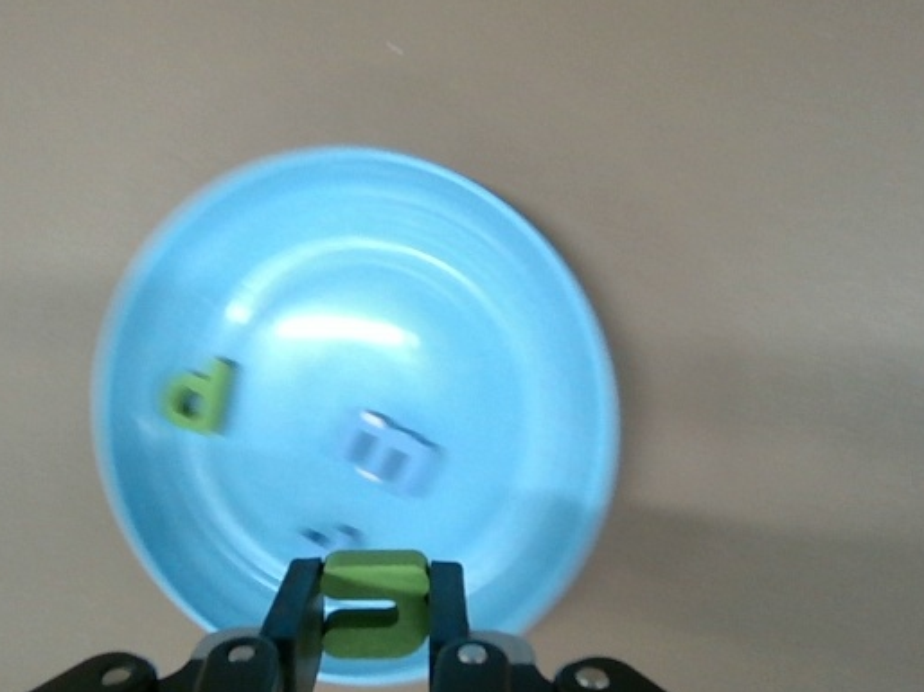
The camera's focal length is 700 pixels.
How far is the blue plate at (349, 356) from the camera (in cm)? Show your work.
True size ≈ 20.0 cm
Edges: (94, 385), (615, 392)
Size in pixels = √((615 - 94)² + (392 - 385)²) = 521 px
Depth = focal length × true size / size in pixels = 700 × 20.0 / 521 = 26.9 cm
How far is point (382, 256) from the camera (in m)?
0.272
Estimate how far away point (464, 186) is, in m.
0.243
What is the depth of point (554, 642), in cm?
27.3
